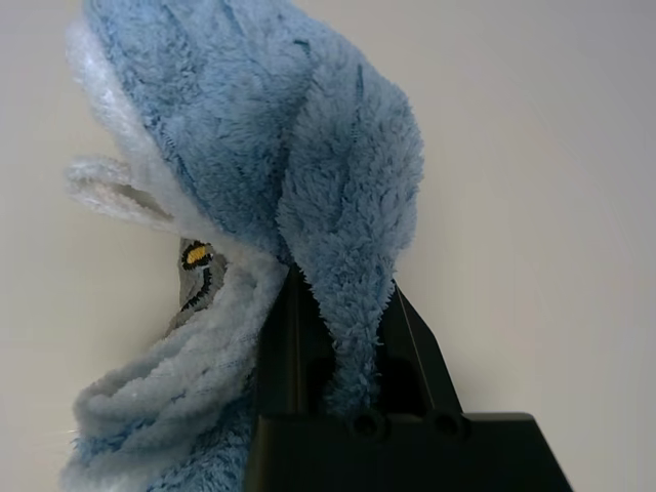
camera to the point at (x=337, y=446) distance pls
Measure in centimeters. 6.1 centimeters
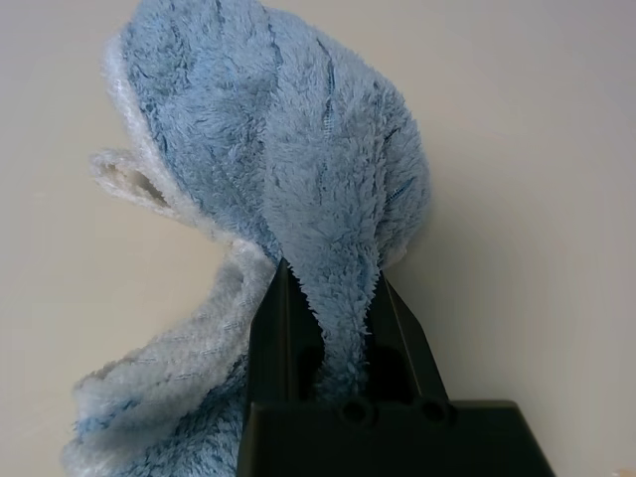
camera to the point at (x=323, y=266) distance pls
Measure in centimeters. 10.0 centimeters
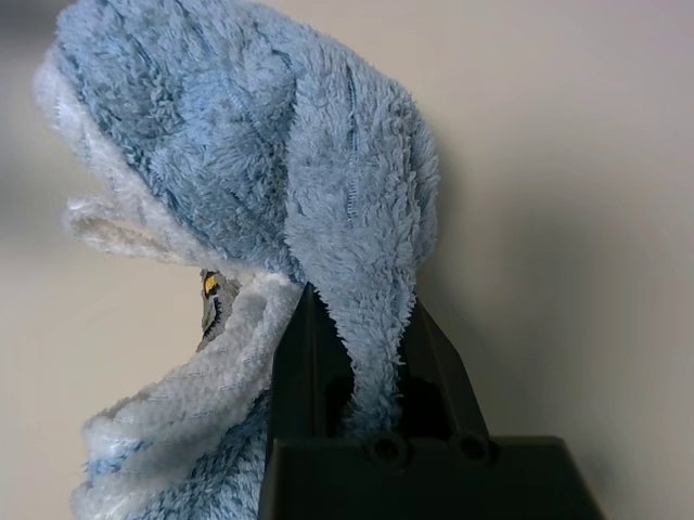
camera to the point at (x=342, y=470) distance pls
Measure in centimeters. 6.1 centimeters
